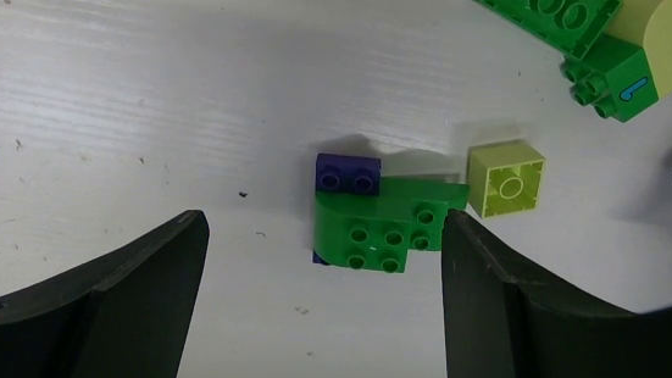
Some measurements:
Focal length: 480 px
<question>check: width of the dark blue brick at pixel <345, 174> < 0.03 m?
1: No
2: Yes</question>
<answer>2: Yes</answer>
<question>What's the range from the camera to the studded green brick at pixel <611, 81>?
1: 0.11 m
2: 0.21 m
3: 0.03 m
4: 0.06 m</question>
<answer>2: 0.21 m</answer>
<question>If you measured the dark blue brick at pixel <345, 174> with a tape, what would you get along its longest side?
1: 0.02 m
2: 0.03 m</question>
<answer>2: 0.03 m</answer>
